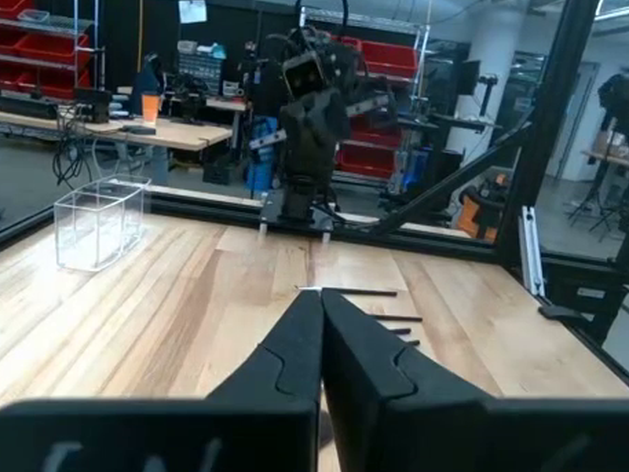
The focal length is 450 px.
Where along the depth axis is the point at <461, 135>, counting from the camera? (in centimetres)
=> around 395.1 centimetres
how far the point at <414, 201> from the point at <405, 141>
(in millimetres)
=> around 3415 millimetres
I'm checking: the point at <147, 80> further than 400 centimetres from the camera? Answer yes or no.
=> no
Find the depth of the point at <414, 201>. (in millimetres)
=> around 770 millimetres
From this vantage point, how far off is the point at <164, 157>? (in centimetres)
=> around 228.2 centimetres
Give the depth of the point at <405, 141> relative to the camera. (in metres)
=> around 4.033 metres
